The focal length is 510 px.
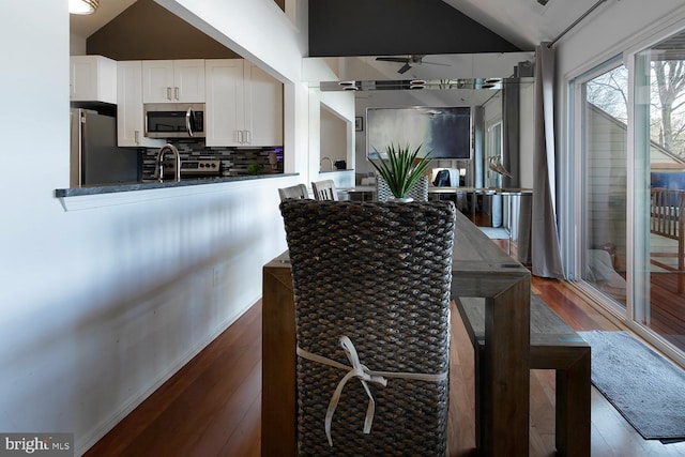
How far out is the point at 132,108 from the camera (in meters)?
5.64

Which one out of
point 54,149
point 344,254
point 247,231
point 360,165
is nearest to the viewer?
point 344,254

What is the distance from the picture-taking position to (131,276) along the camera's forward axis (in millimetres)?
2201

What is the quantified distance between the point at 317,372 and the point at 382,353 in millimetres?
187

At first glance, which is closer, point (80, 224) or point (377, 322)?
point (377, 322)

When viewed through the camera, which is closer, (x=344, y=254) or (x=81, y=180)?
(x=344, y=254)

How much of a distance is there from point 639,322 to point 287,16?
13.9 feet

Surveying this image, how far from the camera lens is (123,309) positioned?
214cm

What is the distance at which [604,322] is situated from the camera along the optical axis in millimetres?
3537

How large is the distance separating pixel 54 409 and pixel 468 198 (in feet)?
15.9

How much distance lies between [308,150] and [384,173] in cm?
307

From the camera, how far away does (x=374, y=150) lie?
238 inches

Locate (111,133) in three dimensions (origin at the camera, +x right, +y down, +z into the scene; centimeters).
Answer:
(-256, -106, 565)

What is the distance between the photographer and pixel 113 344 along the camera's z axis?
6.77ft

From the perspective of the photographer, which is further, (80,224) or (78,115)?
(78,115)

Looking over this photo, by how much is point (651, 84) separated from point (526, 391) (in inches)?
100.0

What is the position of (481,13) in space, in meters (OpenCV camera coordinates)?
(1.49, -2.31, 5.45)

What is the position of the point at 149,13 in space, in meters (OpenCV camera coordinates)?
(-2.29, -2.55, 6.03)

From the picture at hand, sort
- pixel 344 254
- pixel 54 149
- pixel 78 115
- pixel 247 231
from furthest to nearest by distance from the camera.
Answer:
pixel 78 115 → pixel 247 231 → pixel 54 149 → pixel 344 254

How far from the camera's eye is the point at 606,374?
2.59m

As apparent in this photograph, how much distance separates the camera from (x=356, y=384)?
1284 millimetres

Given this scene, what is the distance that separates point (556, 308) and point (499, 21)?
10.2ft

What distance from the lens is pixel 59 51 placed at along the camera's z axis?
5.51ft
